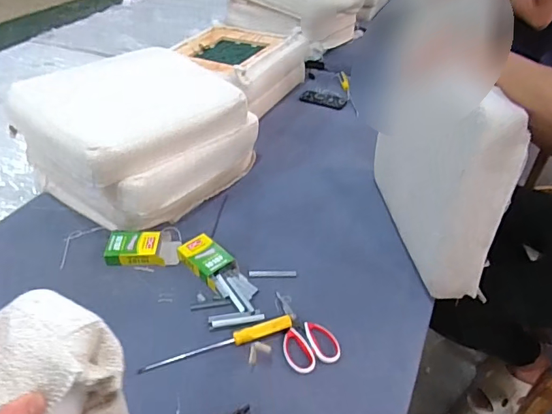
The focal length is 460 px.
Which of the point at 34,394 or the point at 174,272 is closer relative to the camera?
the point at 34,394

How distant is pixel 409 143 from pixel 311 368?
45.8 centimetres

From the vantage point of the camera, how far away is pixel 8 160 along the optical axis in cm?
151.6

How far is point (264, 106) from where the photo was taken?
154.8cm

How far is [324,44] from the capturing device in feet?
6.290

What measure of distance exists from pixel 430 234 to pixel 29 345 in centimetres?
73.7

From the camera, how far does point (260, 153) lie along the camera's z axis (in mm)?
1337

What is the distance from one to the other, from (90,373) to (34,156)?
960mm

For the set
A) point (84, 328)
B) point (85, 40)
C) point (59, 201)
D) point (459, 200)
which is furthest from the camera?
point (85, 40)

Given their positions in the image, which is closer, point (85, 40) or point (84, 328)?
point (84, 328)

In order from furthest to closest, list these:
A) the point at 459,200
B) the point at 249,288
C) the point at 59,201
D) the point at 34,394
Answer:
the point at 59,201 → the point at 249,288 → the point at 459,200 → the point at 34,394

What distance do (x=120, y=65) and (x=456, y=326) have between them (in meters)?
1.101

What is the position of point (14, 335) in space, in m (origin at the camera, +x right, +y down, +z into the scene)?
(-0.189, 0.093, 0.330)

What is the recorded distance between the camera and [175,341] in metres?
0.843

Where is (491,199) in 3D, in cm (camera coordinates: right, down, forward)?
(35.8, -1.2, 76.0)

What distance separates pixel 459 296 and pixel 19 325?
805mm

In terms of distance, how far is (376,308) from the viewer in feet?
2.941

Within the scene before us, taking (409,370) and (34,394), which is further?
(409,370)

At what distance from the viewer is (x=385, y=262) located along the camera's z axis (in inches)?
39.31

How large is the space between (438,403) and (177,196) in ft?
3.821

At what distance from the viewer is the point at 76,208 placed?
44.60 inches

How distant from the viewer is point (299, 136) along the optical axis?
1.390m

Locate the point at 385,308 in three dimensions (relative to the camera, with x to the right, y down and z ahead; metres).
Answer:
(0.214, 0.198, 0.893)
